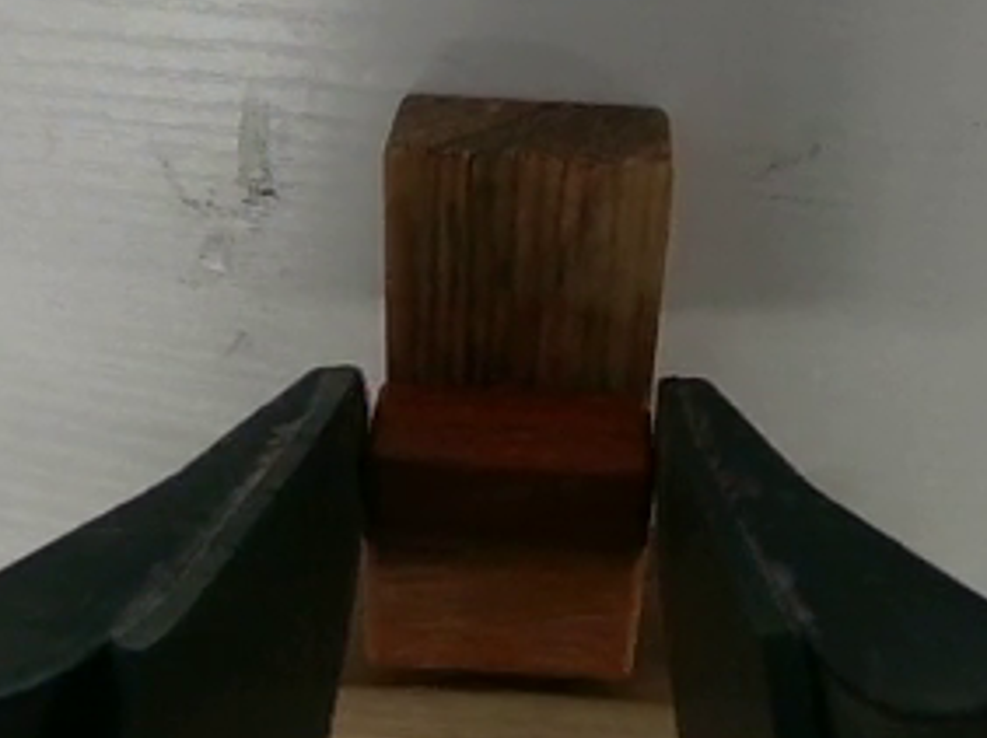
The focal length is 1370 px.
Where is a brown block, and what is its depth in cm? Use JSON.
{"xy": [477, 466], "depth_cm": 14.0}
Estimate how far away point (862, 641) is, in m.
0.076
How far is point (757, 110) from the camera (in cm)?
15.1
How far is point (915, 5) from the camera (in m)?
0.145
